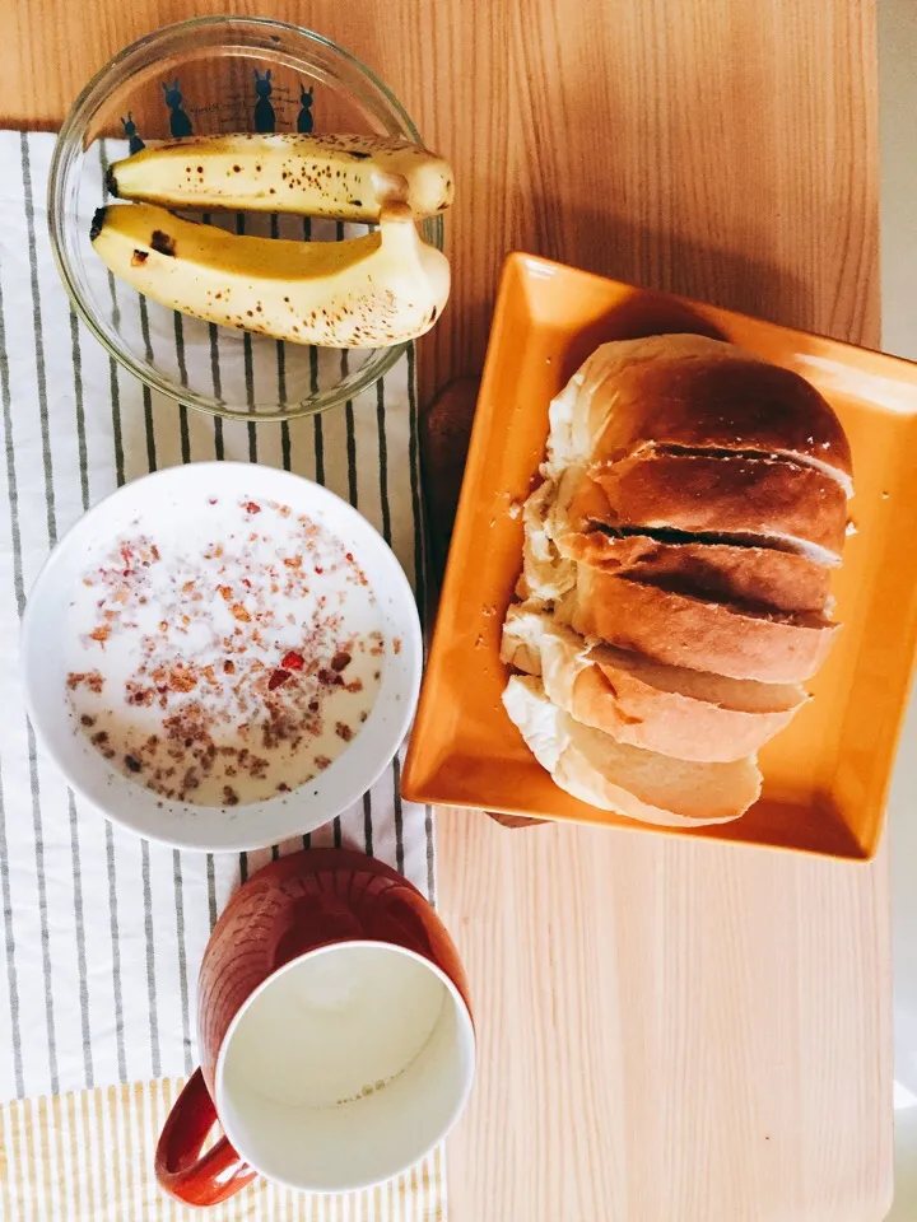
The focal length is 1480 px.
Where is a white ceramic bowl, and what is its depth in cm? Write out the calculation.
Position in the image: (150, 519)
Endpoints: (36, 581), (399, 745)
Size in pixels = sqrt((399 - 36)^2 + (745 - 581)^2) = 398 px
Physical size: about 16.1 cm
Distance = focal length * physical size / size in pixels = 1480 * 16.1 / 398 = 59.9 cm
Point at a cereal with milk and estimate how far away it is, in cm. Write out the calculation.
Position in the image: (227, 653)
Endpoints: (74, 714), (375, 597)
Size in pixels = sqrt((375 - 74)^2 + (714 - 597)^2) = 323 px
Physical size: about 13.5 cm
Distance = focal length * physical size / size in pixels = 1480 * 13.5 / 323 = 61.9 cm
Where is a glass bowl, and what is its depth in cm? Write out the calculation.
Position in the image: (213, 105)
Endpoints: (213, 17), (217, 414)
Size in pixels = sqrt((217 - 213)^2 + (414 - 17)^2) = 397 px
Physical size: about 16.7 cm
Distance = focal length * physical size / size in pixels = 1480 * 16.7 / 397 = 62.3 cm
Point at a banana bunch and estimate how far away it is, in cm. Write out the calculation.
Position in the image: (282, 269)
Endpoints: (93, 218), (447, 261)
Size in pixels = sqrt((447 - 93)^2 + (261 - 218)^2) = 357 px
Physical size: about 13.8 cm
Distance = focal length * physical size / size in pixels = 1480 * 13.8 / 357 = 57.2 cm
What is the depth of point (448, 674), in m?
0.64
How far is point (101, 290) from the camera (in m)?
0.62
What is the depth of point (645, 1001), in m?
0.69
